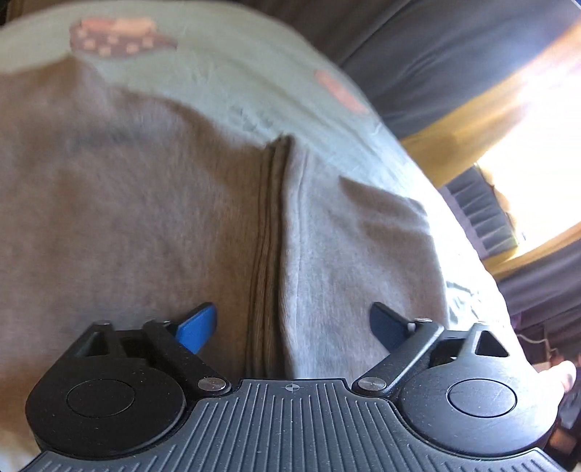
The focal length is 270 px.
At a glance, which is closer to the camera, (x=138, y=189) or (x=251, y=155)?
(x=138, y=189)

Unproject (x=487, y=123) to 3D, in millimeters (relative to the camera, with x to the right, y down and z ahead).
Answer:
(844, -526, 865)

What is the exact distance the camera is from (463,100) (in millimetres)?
846

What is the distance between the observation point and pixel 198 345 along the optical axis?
0.371 ft

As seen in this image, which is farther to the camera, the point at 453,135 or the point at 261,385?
the point at 453,135

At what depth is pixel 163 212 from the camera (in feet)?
0.478

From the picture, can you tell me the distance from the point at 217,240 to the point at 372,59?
117.2 centimetres

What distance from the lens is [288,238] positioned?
167 mm

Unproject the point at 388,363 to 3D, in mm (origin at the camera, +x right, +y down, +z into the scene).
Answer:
(29, 35, 71)

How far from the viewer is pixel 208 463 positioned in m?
0.037

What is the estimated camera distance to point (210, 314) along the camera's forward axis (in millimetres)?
128

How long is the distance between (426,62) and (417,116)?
0.252m

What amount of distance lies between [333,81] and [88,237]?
0.447 metres

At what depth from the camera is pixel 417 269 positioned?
221 mm

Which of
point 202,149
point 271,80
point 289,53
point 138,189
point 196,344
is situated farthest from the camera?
point 289,53

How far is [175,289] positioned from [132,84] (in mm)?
187

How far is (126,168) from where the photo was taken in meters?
0.141

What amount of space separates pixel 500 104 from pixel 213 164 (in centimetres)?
121.4

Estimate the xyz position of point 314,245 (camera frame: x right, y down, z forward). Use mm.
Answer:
(15, 0, 184)

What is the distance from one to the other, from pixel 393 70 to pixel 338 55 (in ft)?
0.831

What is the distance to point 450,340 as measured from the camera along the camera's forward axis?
0.081 metres

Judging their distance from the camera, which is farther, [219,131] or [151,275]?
[219,131]

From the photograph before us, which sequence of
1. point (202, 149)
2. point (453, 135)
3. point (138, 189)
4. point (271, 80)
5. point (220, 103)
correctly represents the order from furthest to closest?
point (453, 135) → point (271, 80) → point (220, 103) → point (202, 149) → point (138, 189)
